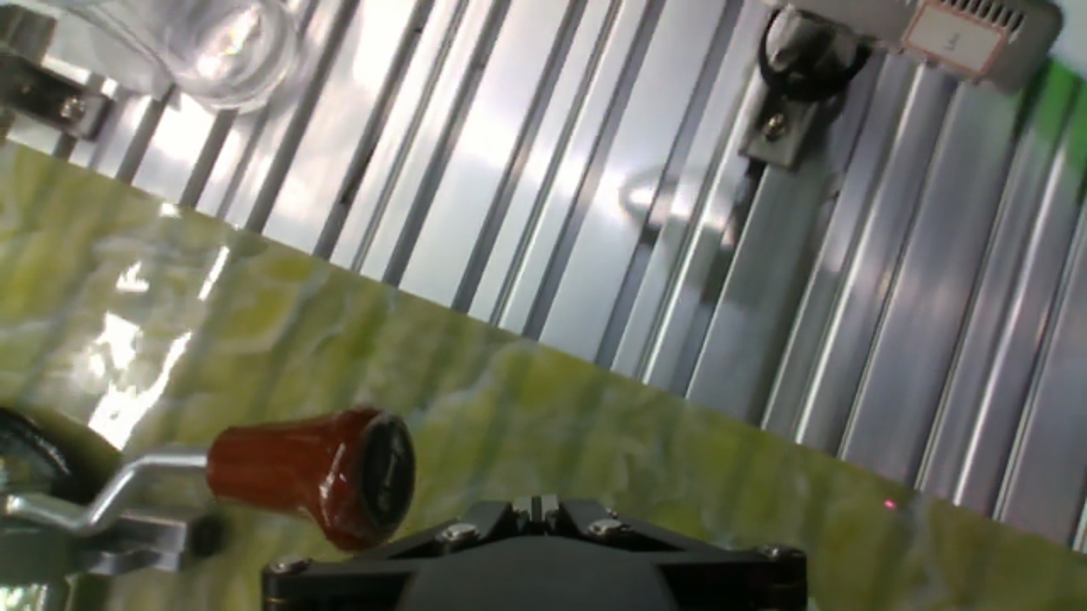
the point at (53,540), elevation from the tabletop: 6 centimetres
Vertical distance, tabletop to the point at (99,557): 4 centimetres
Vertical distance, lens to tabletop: 39 centimetres
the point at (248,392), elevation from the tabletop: 0 centimetres
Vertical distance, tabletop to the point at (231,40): 2 centimetres
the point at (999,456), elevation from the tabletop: 0 centimetres
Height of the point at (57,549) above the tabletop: 6 centimetres
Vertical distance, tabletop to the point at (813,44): 6 centimetres
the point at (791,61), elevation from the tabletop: 5 centimetres
